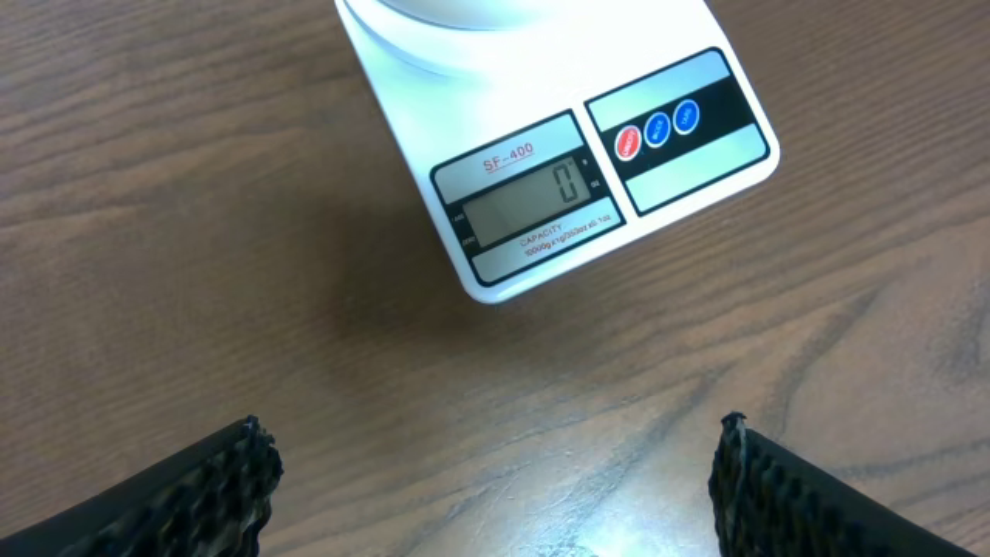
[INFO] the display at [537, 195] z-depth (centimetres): 21.2
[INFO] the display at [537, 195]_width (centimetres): 2.0
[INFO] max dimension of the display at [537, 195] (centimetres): 5.1
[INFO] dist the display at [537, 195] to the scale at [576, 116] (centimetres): 3.9
